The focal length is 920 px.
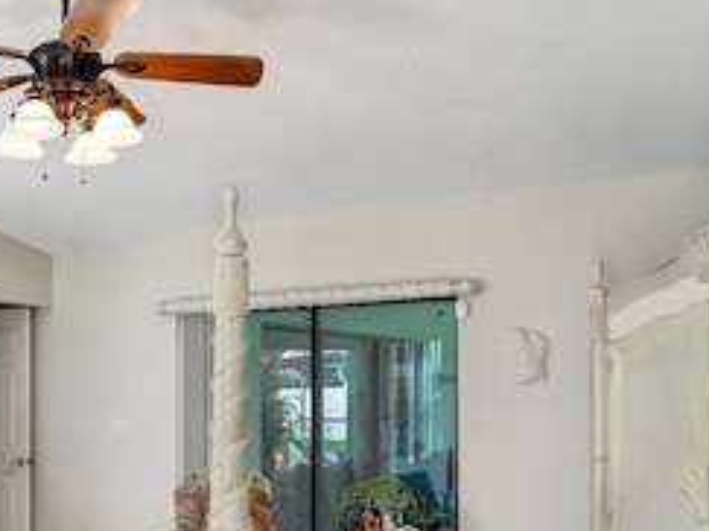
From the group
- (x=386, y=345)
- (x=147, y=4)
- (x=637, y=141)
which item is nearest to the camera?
(x=147, y=4)

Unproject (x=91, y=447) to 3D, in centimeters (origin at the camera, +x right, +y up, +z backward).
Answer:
(-169, -118, -574)

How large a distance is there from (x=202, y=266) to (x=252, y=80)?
9.48ft

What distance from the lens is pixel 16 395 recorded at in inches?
235

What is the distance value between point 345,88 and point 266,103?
1.15 ft

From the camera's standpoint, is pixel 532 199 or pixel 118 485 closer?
pixel 532 199

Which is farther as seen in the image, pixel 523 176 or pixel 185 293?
pixel 185 293

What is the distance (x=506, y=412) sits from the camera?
15.2 feet

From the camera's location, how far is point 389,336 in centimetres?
512

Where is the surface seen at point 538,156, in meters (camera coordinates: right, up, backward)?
(0.74, 0.44, -4.33)

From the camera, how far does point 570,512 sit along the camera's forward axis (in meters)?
4.43

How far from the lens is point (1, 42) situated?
11.2 feet

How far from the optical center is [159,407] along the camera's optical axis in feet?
18.1

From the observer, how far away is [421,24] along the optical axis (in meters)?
3.32

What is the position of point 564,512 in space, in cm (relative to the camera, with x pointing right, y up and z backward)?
(93, -114, -444)

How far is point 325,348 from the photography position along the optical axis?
5296 mm

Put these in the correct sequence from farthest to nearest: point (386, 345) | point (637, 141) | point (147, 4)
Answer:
point (386, 345) → point (637, 141) → point (147, 4)

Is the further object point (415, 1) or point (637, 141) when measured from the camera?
point (637, 141)

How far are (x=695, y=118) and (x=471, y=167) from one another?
927 mm

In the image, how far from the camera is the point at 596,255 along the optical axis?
4.52 metres

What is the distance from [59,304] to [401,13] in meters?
3.62

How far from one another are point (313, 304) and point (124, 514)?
73.3 inches

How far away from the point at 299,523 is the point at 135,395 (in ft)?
4.25
